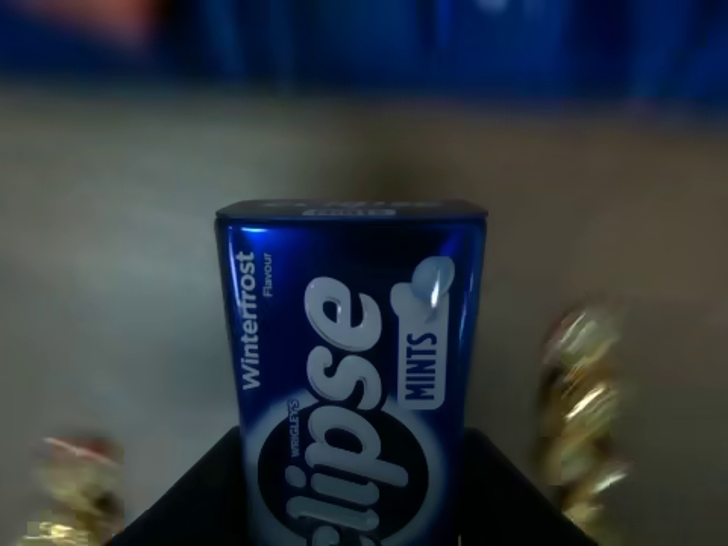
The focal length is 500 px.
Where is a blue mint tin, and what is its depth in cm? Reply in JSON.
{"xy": [355, 364], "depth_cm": 6.7}
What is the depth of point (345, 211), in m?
0.07
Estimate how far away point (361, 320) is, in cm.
6.6
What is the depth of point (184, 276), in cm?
16.3
